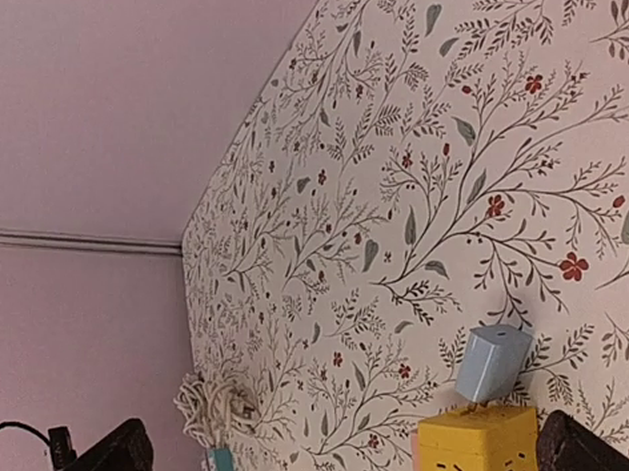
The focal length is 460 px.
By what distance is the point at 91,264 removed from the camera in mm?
976

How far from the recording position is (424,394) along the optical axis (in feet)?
1.15

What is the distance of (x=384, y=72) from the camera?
418 millimetres

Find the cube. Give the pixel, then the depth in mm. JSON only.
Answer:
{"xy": [477, 457], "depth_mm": 229}

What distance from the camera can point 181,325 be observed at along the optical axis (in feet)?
3.35

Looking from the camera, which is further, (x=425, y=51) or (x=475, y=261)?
(x=425, y=51)

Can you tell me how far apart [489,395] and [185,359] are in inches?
33.54

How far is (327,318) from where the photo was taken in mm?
487

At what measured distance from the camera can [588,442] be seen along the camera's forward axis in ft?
0.24

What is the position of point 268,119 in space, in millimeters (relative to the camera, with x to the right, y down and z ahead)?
(-69, -171, 655)

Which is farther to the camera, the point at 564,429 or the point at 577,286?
the point at 577,286

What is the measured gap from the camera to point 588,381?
229 mm

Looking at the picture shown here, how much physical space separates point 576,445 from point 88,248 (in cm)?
106.9

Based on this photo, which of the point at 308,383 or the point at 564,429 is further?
the point at 308,383

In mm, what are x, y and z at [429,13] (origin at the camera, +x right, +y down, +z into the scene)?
(102, -198, 364)

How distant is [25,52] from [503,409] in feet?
2.25

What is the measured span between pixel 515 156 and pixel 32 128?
71.0 cm

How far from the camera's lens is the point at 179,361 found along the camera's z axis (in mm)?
977
